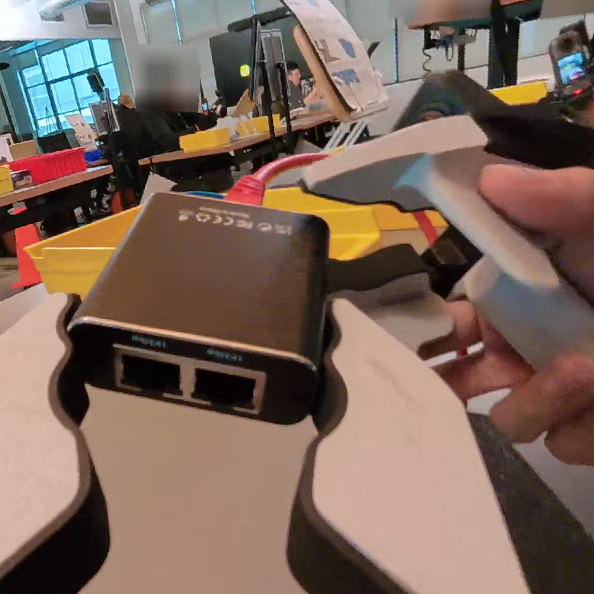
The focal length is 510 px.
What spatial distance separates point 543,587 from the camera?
0.216 feet

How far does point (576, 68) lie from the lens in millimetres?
975

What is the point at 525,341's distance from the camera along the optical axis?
188mm

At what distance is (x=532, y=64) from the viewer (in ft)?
16.878

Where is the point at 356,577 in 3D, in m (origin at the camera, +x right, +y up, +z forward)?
(0.007, -0.037, 0.066)

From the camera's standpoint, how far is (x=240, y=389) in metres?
0.103

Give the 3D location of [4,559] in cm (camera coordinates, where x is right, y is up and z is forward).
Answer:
(-3.7, -3.3, 5.6)

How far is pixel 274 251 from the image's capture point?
0.125 meters

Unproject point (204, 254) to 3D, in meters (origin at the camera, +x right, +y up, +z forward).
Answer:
(-0.024, 0.010, 0.120)

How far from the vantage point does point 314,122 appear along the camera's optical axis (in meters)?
4.039

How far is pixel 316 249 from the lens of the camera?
13.0cm

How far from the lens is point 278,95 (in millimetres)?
2809
